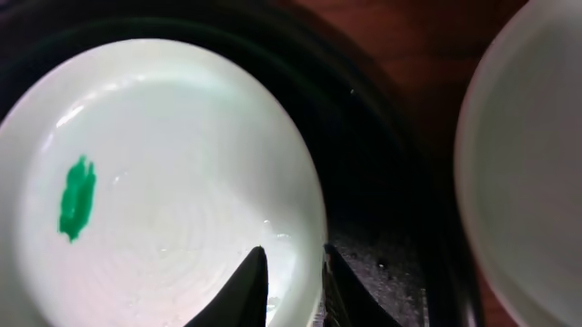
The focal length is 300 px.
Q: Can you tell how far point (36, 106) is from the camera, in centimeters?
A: Close to 14.8 cm.
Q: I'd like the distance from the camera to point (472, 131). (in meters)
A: About 0.125 m.
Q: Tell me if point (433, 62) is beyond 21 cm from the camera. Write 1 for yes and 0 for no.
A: 0
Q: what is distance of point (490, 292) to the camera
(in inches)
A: Roughly 4.9 in from the viewpoint.
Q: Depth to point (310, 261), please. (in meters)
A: I'd say 0.137 m.
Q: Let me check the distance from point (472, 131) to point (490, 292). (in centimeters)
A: Just about 6.9 cm.
